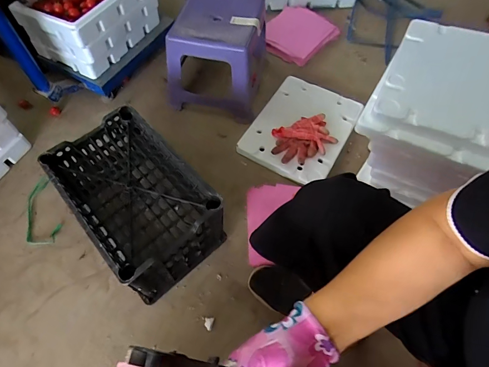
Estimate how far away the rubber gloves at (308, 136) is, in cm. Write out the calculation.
Edge pixels: (271, 153), (328, 130)
Actual size ≈ 17.6 cm
Size in the image = √((328 − 271)² + (153 − 130)²) = 61 px
Focal length ≈ 320 px
Depth = focal length × actual size / size in the image = 320 × 17.6 / 61 = 92.3 cm
